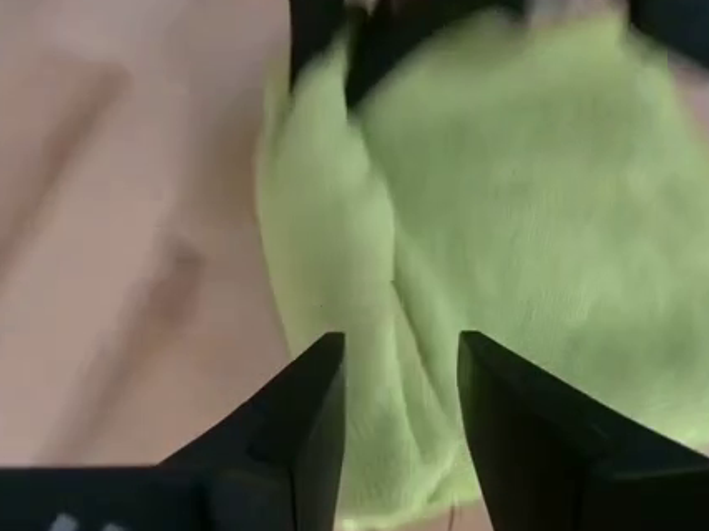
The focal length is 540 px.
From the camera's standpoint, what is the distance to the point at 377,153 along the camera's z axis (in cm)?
17.9

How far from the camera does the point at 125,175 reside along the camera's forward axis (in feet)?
0.577

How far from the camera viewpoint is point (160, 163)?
17.8cm

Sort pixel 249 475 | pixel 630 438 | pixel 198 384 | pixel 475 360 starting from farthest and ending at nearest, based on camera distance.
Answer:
pixel 198 384 > pixel 475 360 > pixel 630 438 > pixel 249 475

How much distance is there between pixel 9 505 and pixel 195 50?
19.0cm

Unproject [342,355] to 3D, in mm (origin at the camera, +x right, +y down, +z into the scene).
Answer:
(-2, 16, 94)

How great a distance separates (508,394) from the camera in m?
0.078

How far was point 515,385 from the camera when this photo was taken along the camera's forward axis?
79 mm

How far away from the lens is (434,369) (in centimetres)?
15.2

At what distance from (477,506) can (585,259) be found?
0.082 metres

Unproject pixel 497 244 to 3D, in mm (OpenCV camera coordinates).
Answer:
(45, -7, 170)

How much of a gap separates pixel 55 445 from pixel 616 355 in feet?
0.527

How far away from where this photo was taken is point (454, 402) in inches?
5.86

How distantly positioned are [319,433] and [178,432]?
91 millimetres

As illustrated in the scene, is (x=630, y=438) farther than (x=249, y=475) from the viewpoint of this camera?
Yes

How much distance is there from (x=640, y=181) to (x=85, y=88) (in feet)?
0.636

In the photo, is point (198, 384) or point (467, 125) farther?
point (467, 125)

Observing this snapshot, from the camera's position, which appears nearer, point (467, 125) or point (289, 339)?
point (289, 339)

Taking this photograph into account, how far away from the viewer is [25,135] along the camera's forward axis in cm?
17.9

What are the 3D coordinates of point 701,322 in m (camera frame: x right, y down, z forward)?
(0.107, 0.018, 0.165)

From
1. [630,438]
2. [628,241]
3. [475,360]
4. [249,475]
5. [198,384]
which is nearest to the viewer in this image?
[249,475]

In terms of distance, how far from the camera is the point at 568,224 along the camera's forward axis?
0.571ft

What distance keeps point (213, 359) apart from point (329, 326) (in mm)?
35
